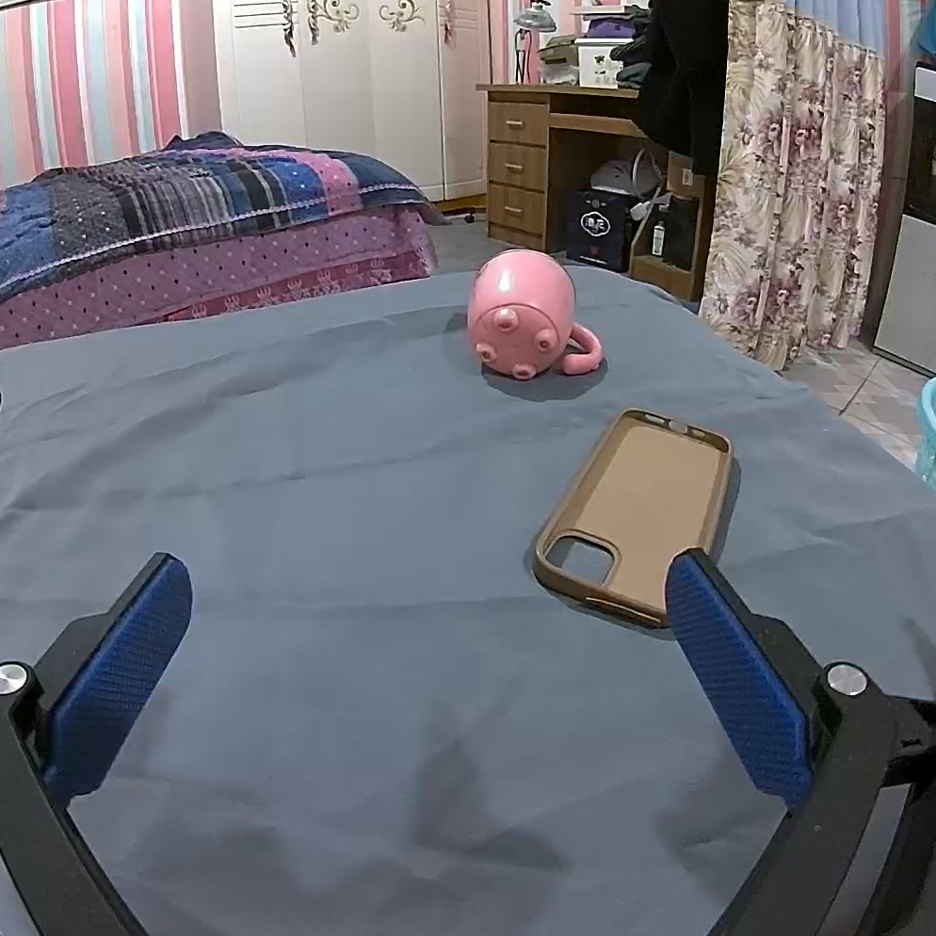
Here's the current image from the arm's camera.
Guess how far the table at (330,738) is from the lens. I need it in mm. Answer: I'd estimate 180 mm.
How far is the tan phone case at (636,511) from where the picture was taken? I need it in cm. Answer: 27.7 cm, roughly.
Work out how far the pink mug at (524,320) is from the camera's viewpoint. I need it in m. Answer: Roughly 0.378 m.
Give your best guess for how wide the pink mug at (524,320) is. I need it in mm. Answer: It measures about 83 mm.
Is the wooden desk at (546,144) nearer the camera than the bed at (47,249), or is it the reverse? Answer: The bed sits closer.
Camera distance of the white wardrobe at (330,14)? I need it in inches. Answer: I'd estimate 91.4 in.
